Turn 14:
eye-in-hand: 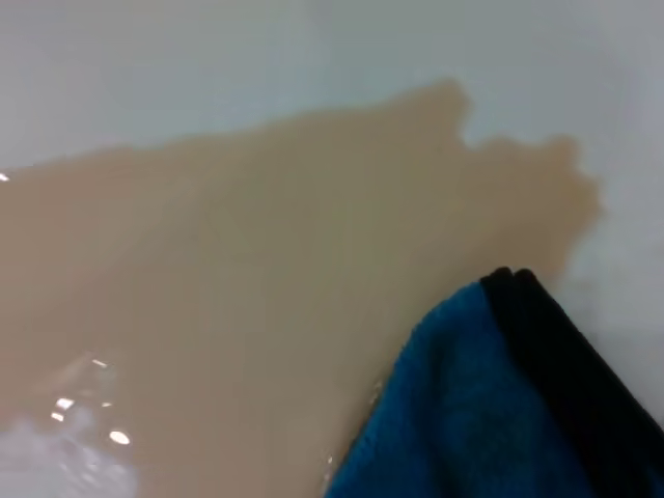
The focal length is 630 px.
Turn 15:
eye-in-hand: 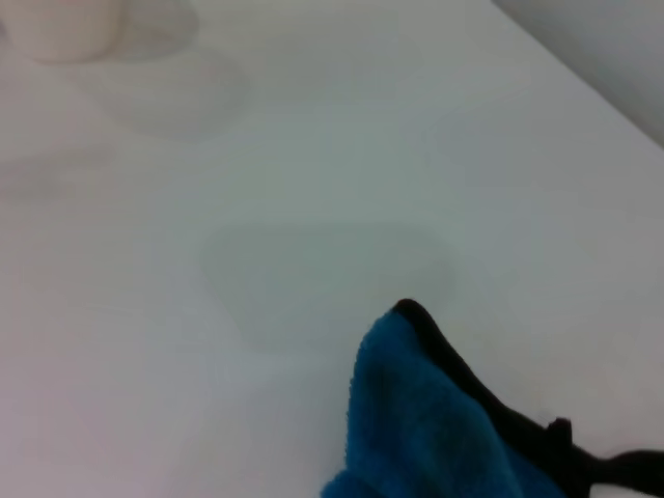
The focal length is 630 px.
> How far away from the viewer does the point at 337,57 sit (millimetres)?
323
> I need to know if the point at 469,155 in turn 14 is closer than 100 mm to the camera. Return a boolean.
false
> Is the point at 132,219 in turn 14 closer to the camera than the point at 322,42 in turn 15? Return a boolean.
true
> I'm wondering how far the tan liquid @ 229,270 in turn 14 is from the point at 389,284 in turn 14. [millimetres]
52
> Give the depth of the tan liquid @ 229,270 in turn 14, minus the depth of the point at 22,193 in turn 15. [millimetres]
-47
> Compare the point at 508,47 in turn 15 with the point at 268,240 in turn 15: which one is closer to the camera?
point at 268,240 in turn 15
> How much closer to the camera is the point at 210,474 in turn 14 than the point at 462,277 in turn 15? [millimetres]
58
